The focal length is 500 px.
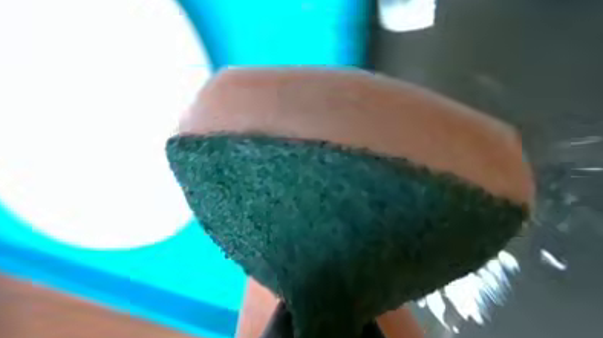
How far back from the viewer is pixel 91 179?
1.084 feet

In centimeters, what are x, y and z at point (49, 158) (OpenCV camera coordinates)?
(-16.7, -0.8, 33.7)

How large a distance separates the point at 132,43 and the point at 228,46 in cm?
6.0

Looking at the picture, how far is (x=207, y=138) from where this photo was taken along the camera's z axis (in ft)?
0.228

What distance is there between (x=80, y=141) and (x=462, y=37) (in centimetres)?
24.1

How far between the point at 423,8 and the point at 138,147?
187 millimetres

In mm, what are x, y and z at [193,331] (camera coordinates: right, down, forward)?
(-70, 105, 333)

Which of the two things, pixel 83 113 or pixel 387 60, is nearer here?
pixel 387 60

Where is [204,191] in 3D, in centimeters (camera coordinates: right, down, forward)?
(-1.4, 0.3, 7.5)

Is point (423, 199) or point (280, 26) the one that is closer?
point (423, 199)

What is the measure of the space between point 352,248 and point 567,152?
0.183 meters

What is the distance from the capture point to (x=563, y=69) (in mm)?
205

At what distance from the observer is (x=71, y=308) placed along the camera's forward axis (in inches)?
15.51

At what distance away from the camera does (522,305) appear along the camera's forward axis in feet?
0.830

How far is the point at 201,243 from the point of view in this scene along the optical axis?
320 millimetres

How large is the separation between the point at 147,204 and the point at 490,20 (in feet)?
0.748

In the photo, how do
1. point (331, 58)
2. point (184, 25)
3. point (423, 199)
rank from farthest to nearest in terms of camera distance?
point (184, 25) > point (331, 58) > point (423, 199)

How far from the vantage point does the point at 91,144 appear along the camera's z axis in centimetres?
31.9

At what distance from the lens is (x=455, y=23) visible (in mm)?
214

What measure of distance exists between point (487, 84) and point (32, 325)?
0.401m

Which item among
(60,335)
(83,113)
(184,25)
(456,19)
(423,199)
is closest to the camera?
(423,199)

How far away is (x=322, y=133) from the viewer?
0.218 feet

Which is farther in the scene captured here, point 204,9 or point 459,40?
point 204,9
